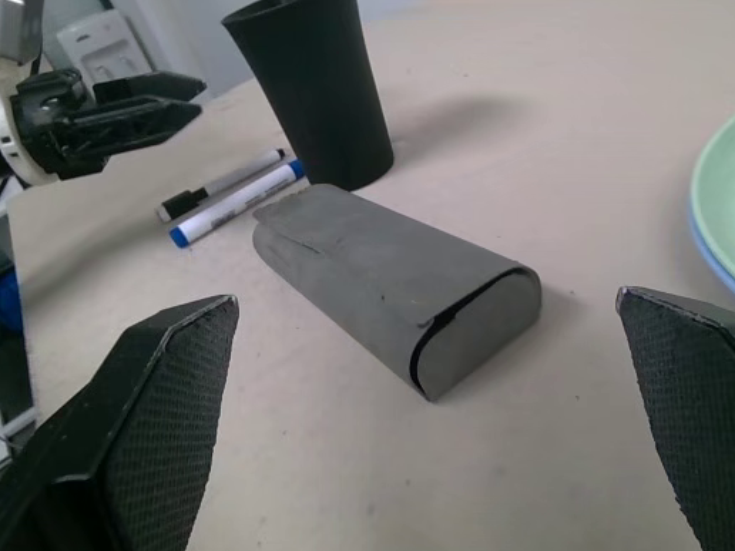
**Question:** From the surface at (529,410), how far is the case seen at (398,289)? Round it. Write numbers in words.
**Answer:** six centimetres

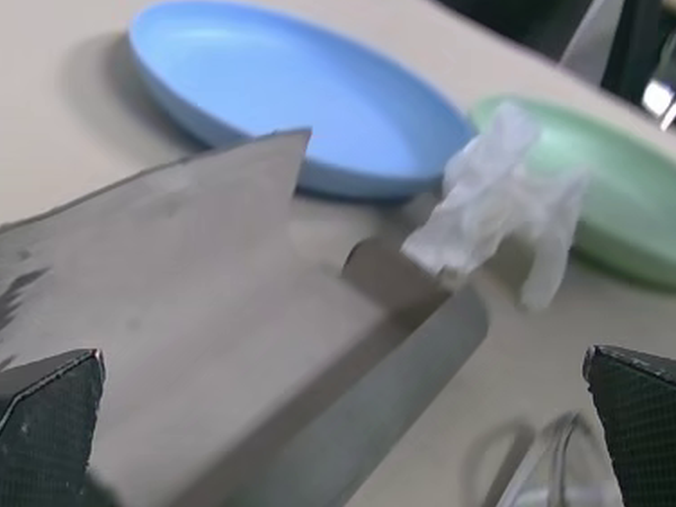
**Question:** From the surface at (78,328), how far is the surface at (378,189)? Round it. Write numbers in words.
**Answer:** seventeen centimetres

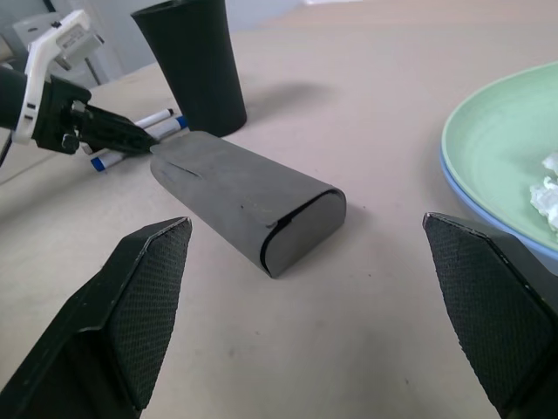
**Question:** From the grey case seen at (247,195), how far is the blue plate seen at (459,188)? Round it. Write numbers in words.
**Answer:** eleven centimetres

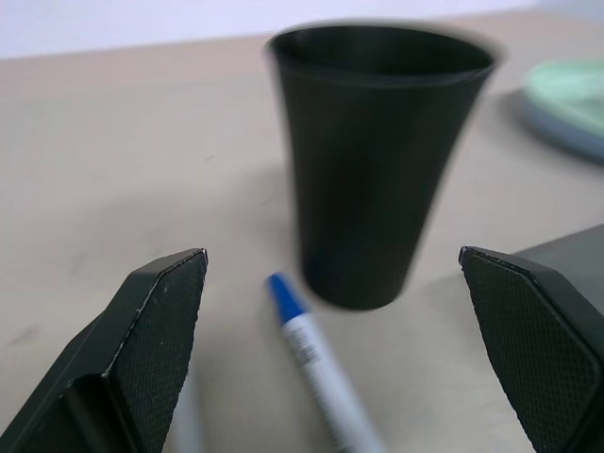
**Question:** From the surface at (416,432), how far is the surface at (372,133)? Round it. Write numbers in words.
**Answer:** eleven centimetres

